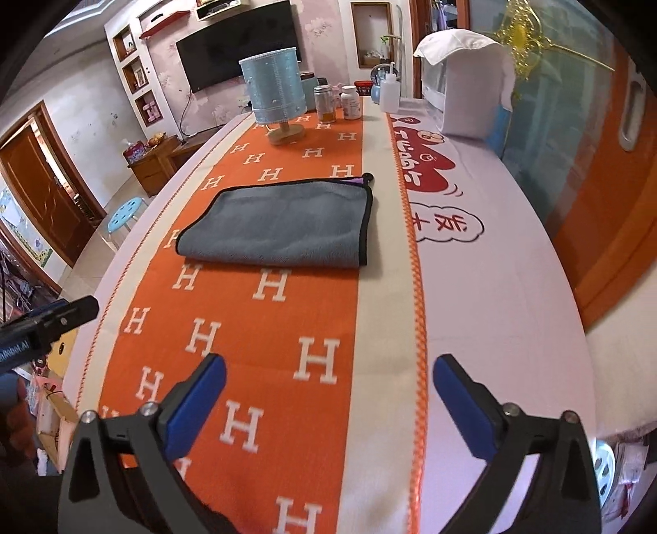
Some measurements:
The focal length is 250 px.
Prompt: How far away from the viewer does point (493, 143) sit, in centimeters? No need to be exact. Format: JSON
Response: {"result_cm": 48}

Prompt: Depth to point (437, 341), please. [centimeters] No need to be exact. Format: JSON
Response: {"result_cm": 24}

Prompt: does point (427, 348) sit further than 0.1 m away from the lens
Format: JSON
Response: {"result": true}

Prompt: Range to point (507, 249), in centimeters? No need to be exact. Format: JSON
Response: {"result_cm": 30}

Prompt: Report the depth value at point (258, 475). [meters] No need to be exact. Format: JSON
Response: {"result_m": 0.18}

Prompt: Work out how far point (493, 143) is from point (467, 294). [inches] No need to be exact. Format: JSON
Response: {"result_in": 20}

